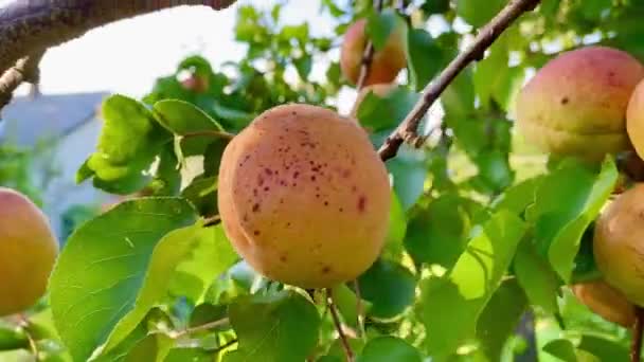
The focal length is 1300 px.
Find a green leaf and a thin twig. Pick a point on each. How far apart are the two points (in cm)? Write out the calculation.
Green leaf: pixel (468, 284), depth: about 38.5 cm
Thin twig: pixel (359, 309), depth: about 41.7 cm
Difference in the image plane: about 3.3 cm
Depth difference = 41.7 - 38.5 = 3.2 cm
Total distance = sqrt(difference in the image plane^2 + depth difference^2) = sqrt(3.3^2 + 3.2^2) = 4.6 cm
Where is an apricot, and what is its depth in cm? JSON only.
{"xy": [305, 197], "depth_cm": 35.2}
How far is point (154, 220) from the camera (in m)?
0.398
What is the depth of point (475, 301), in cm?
38.3
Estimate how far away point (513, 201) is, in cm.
42.0
